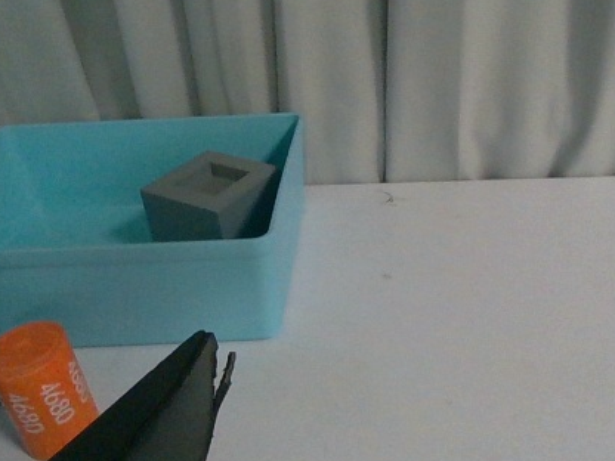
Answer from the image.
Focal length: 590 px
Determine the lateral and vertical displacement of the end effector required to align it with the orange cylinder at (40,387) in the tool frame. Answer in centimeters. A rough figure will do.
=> left 22 cm, down 20 cm
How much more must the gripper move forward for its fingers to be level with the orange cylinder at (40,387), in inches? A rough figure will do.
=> 7 in
